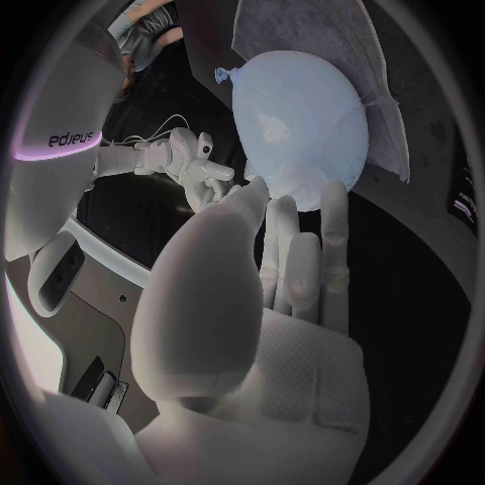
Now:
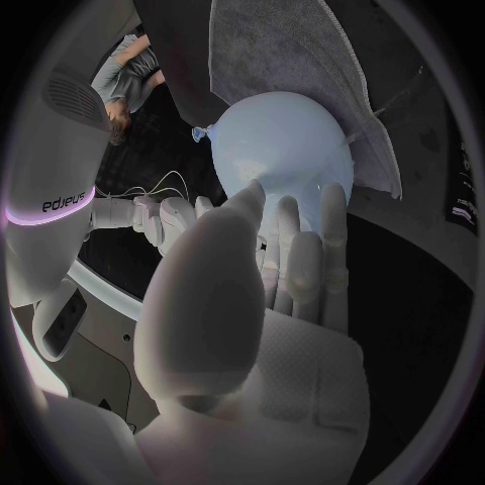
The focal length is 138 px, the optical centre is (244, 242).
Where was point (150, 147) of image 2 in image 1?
[155, 105]
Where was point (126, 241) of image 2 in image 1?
[126, 202]
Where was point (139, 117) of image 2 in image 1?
[146, 75]
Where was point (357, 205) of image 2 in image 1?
[365, 185]
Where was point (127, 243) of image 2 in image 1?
[127, 203]
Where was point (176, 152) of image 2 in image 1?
[182, 112]
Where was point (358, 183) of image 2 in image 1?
[369, 161]
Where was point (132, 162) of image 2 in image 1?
[136, 120]
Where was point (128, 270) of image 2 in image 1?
[127, 231]
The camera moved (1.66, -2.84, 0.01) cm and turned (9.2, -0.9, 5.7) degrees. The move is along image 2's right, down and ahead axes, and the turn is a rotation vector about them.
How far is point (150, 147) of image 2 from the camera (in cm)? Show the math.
In image 1: (155, 105)
Lens distortion: too large to triangulate
Depth by eye ≈ 88.7 cm
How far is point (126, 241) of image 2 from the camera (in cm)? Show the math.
In image 1: (126, 202)
Lens distortion: too large to triangulate
Depth by eye ≈ 108.0 cm
